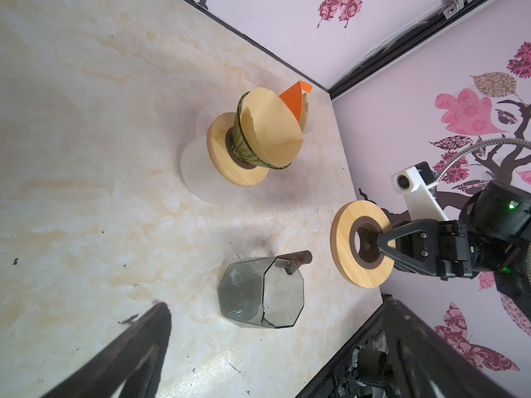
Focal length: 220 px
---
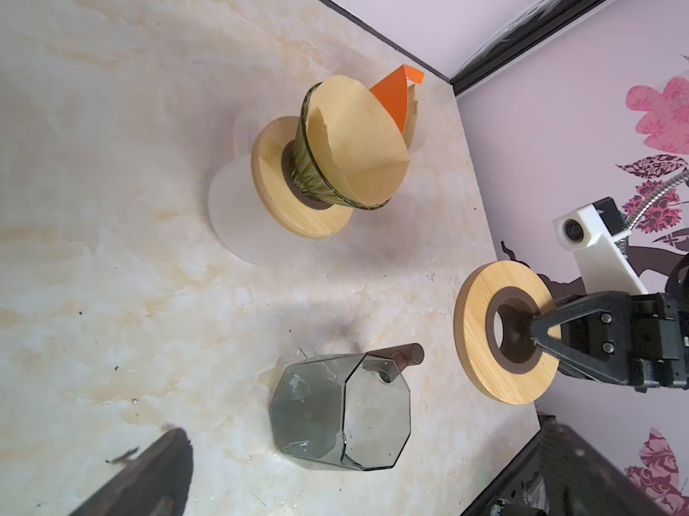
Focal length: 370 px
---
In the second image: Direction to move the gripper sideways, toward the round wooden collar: right.
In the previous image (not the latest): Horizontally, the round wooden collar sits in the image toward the right.
